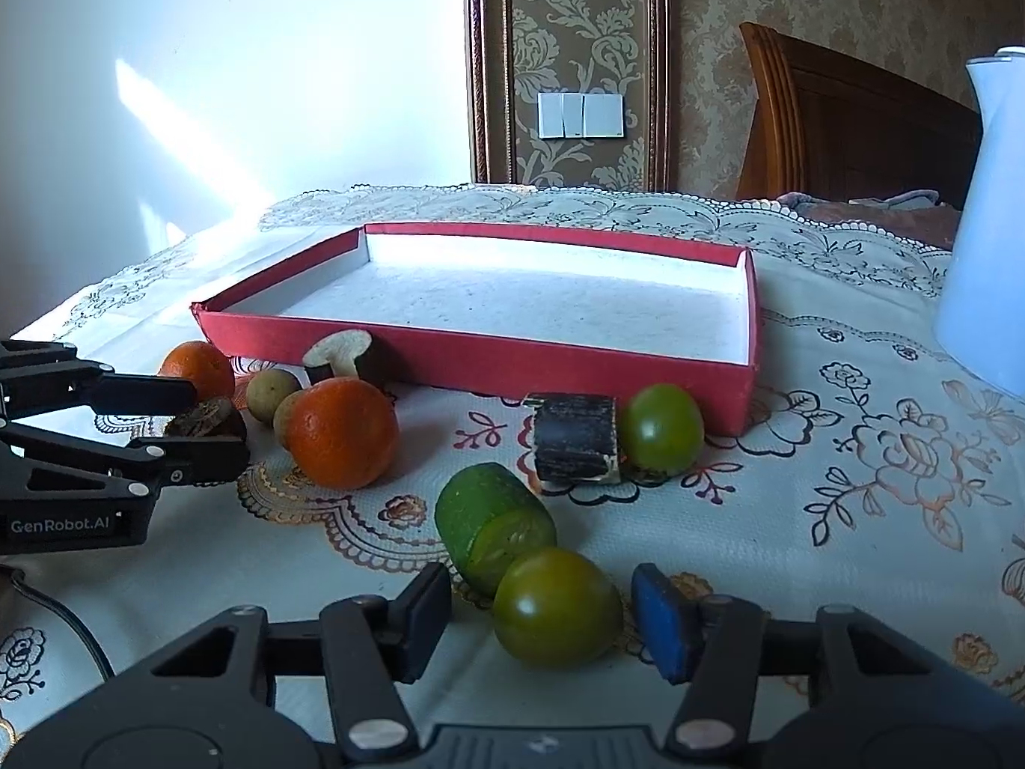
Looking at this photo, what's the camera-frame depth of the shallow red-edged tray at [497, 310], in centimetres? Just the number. 34.4
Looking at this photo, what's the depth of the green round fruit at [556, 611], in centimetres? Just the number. 13.5
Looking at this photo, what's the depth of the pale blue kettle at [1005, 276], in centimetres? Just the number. 25.1
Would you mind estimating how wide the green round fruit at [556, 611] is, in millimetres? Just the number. 33
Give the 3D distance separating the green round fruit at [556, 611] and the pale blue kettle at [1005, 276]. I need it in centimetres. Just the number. 34.5
